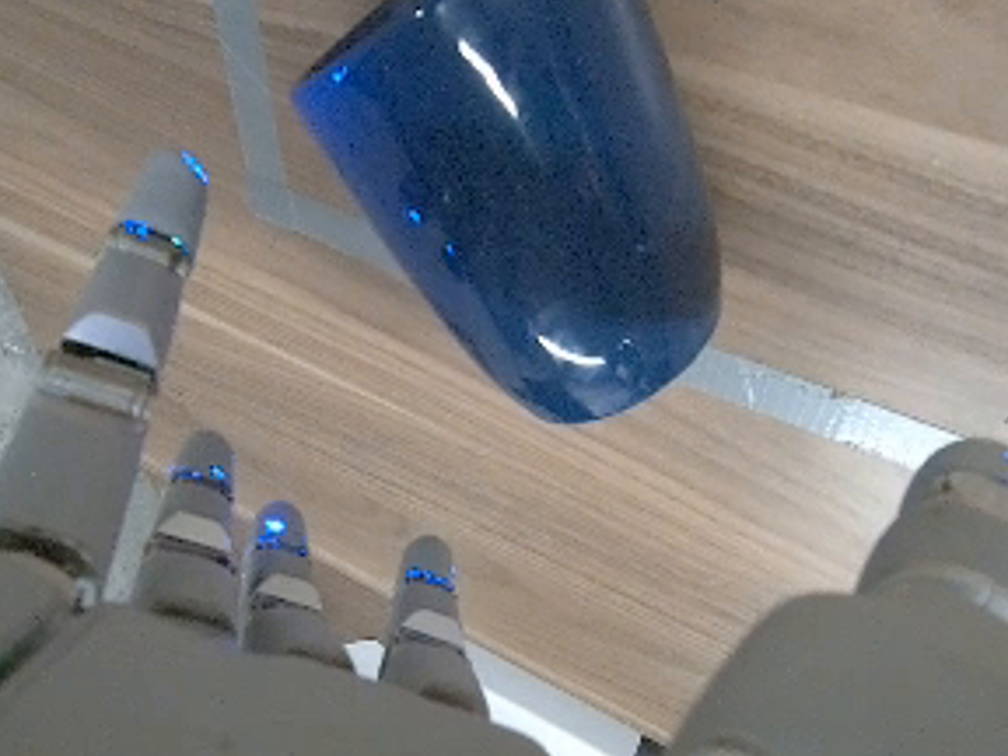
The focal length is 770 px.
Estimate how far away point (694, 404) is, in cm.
28.2
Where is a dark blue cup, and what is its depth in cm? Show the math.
Pixel: (484, 106)
Endpoints: (403, 268), (673, 85)
Apparent span = sqrt((673 - 403)**2 + (268 - 85)**2) = 326 px
Real span ~ 7.6 cm
Distance = focal length * real span / apparent span = 770 * 7.6 / 326 = 18.0 cm
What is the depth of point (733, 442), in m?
0.285
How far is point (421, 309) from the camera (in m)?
0.318
